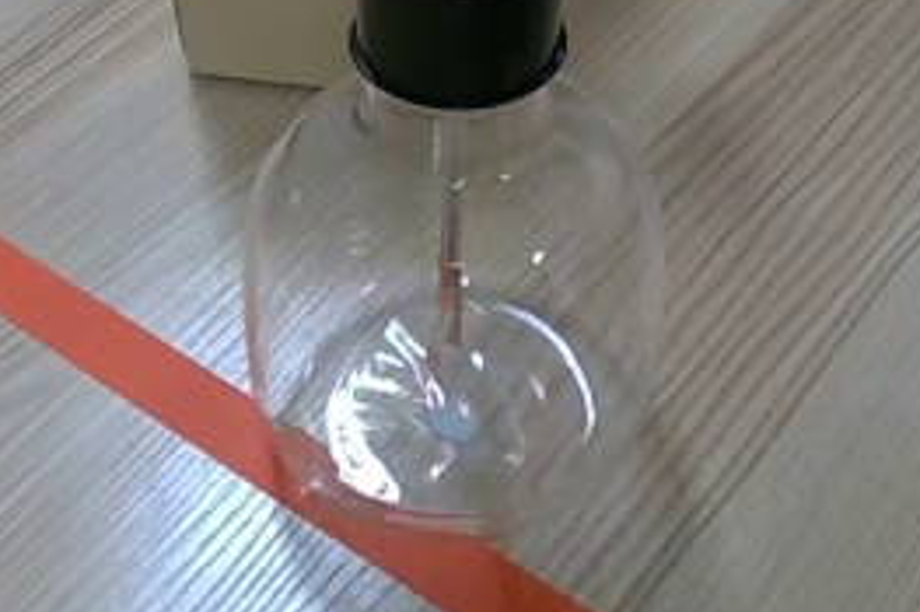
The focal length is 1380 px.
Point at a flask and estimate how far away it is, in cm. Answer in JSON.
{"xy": [456, 222], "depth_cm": 26.6}
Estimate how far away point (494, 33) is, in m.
0.23
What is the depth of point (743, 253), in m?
0.37
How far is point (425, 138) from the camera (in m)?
0.25
